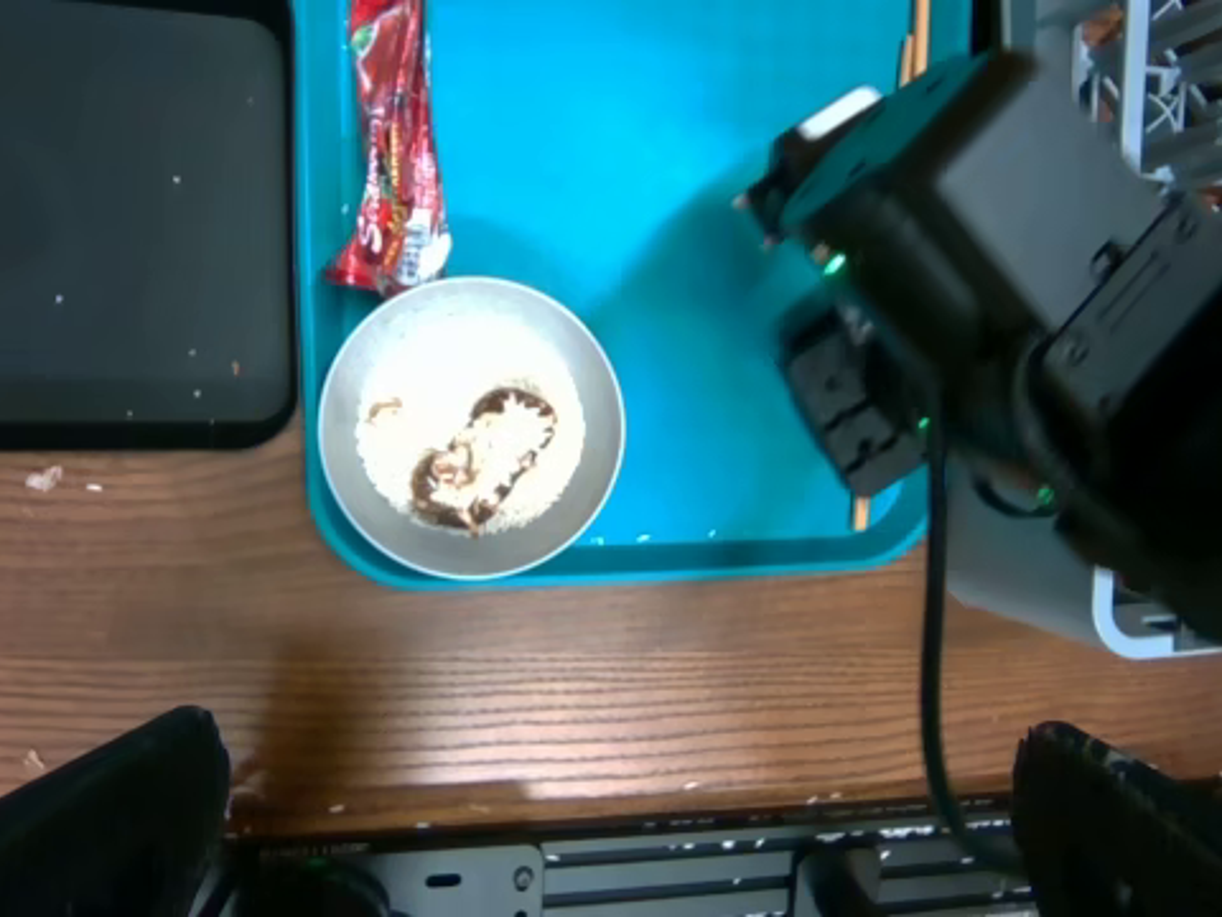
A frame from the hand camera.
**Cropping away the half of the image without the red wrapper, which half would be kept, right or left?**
left

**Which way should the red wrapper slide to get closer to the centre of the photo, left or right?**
right

